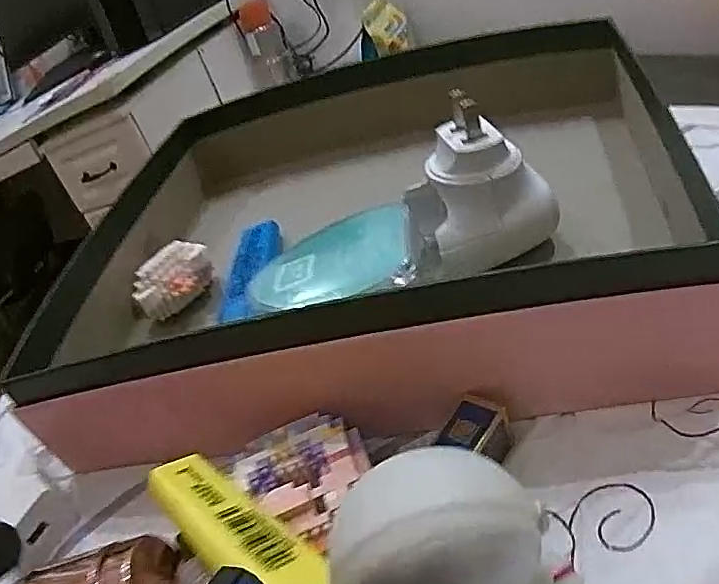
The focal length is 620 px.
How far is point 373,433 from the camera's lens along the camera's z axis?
0.688ft

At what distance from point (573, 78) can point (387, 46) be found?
98.1 cm

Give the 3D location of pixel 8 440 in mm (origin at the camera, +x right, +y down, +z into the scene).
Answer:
(-205, 70, 304)

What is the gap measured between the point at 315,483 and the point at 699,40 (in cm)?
131.5

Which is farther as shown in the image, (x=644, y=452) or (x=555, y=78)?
(x=555, y=78)

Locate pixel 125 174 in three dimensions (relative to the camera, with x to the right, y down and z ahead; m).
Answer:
(-0.491, -0.252, 1.203)

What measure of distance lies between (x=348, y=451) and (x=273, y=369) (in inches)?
1.41

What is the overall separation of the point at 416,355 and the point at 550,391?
4.4 centimetres

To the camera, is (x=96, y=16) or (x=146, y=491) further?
(x=96, y=16)

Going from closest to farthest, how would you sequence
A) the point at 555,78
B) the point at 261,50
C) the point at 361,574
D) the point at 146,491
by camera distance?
the point at 361,574 < the point at 146,491 < the point at 555,78 < the point at 261,50

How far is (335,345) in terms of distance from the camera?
18.6 cm

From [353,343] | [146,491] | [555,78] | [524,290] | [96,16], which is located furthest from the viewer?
[96,16]

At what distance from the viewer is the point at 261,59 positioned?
4.583ft

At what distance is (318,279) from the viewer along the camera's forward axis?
0.23m

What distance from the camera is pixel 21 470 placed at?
0.812ft

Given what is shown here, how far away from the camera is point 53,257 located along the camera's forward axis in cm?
192.4

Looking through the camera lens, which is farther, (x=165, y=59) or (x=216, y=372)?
(x=165, y=59)

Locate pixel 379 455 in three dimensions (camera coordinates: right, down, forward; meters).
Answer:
(0.006, 0.055, 0.205)

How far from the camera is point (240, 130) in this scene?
0.40 m

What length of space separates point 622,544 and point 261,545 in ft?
0.33

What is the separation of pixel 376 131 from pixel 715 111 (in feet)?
2.69

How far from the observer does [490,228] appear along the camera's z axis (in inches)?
9.14

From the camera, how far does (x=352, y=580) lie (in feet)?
0.38
